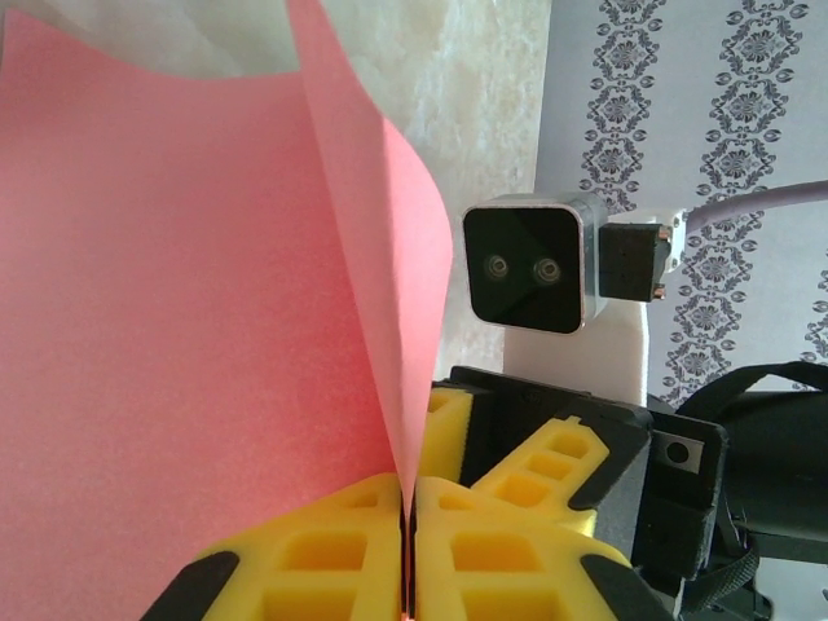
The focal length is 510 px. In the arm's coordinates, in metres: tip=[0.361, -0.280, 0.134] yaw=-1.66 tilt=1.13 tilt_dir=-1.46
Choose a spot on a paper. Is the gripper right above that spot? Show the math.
Paper: pixel (188, 393)
Going straight down, the gripper lands at: (78, 397)
Error right in the picture ~ 0.021 m
Error up in the picture ~ -0.004 m
Picture right, in the arm's axes = (cos(yaw), sin(yaw)) = (cos(-1.66), sin(-1.66)) = (-0.089, -0.996)
Picture up, in the arm's axes = (-sin(yaw), cos(yaw)) = (0.996, -0.089)
Move = error right * picture right + error up * picture up = 0.021 * (-0.089, -0.996) + (-0.004) * (0.996, -0.089) = (-0.006, -0.021) m
Goal = tip + move = (0.361, -0.280) + (-0.006, -0.021) = (0.355, -0.301) m
Length of the move = sqrt((-0.006)**2 + (-0.021)**2) = 0.022 m
Lined up (within 0.02 m)? 0.022 >= 0.02, so no
